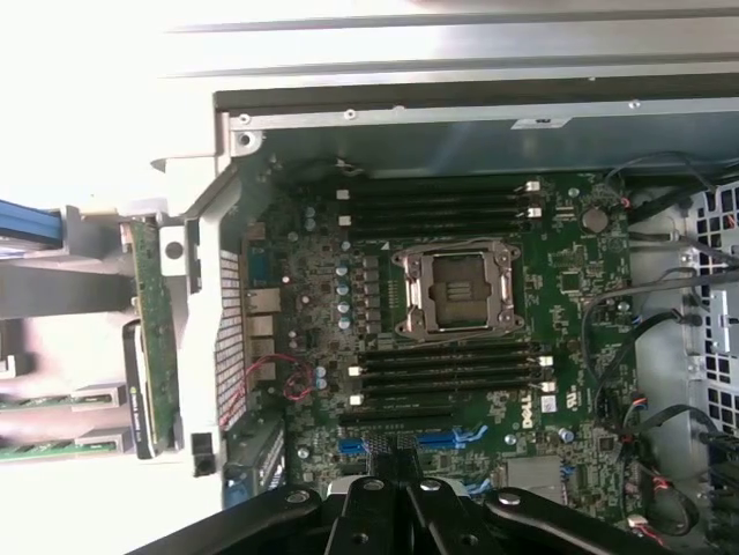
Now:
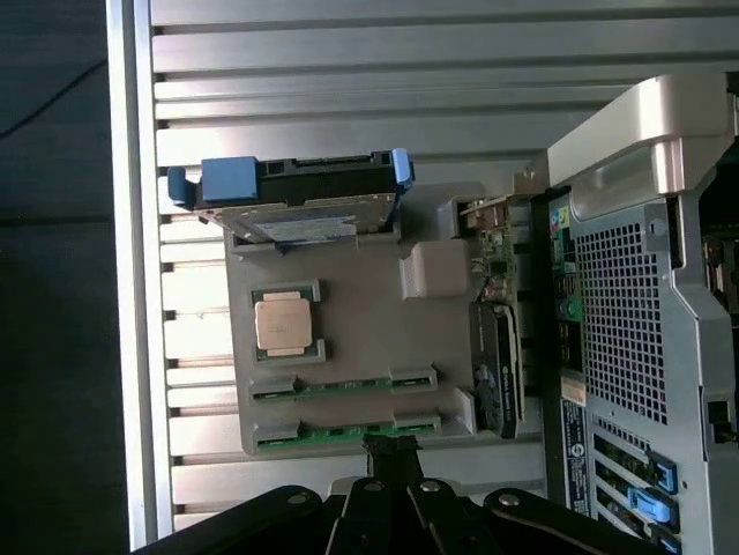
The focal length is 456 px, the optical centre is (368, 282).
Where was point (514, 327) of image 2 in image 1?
[142, 347]
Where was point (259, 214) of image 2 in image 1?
out of view
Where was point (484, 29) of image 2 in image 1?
[197, 38]
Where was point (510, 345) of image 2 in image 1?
[139, 365]
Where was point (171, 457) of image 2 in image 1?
out of view
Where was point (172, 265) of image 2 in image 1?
out of view
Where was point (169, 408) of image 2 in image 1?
out of view
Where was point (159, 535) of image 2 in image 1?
out of view
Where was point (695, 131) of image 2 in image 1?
[181, 152]
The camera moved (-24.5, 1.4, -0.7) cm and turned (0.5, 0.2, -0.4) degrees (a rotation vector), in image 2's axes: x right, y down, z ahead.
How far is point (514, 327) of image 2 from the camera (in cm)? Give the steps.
Same point in image 1: (142, 347)
Lens distortion: small
Corrected for the turn = (142, 347) rotated by (-0.5, -0.2, 0.4) degrees = (139, 350)
Parallax in x = 139 - 514 = -375 px
Pixels from centre = 139 - 368 = -229 px
Depth = (focal length * move right - pixels from centre * move ahead) / parallax = (456 * (-24.5) - (-229) * (-0.7)) / (-375) = (-11172 - 160.3) / (-375) = -11332.3 / (-375) = 30.2 cm
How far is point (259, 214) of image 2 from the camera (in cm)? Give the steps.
Same point in image 1: out of view, so can't triangulate
Depth by eye ~ 23.6 cm
